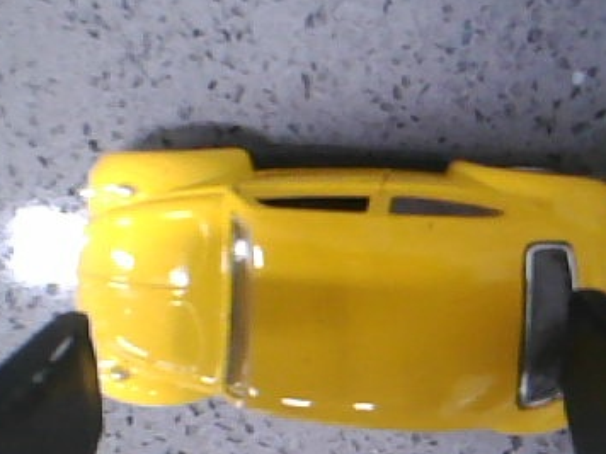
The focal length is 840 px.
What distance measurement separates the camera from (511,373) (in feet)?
0.445

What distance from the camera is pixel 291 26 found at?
165 millimetres

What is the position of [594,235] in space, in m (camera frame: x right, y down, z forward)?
(0.049, 0.001, 0.140)

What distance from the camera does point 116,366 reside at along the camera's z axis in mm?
157

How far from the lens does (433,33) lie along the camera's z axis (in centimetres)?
16.1

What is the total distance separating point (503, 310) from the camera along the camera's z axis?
0.134 meters

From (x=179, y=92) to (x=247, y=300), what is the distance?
2.02 inches

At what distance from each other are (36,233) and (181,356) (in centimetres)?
5.0

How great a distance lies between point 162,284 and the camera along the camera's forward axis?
149 millimetres

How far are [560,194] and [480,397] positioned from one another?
0.036 meters

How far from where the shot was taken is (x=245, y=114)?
169 millimetres

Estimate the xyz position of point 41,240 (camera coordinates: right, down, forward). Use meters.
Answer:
(-0.055, 0.003, 0.179)

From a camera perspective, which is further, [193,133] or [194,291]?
[193,133]

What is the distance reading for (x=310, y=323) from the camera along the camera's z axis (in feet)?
0.452

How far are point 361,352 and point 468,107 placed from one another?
5.6 cm

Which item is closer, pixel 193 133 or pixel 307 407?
pixel 307 407

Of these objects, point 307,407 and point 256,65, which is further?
point 256,65

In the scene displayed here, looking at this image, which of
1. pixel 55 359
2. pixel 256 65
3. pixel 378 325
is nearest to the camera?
pixel 55 359

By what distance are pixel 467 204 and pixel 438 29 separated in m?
0.042

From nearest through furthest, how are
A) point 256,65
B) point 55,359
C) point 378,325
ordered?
point 55,359
point 378,325
point 256,65

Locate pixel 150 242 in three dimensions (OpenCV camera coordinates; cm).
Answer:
(-2.7, 0.3, 15.0)

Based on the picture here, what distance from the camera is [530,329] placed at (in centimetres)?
13.5

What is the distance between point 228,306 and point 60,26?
72 millimetres
